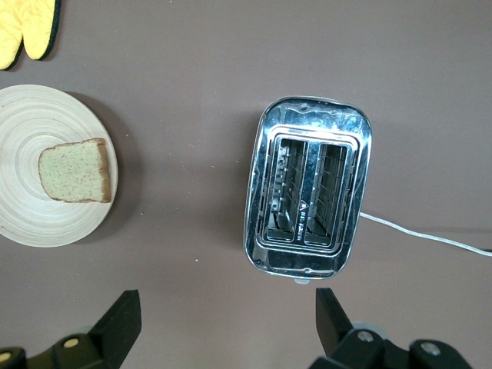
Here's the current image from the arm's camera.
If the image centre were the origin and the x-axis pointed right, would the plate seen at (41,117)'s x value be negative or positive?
negative
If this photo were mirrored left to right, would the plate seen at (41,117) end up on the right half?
yes
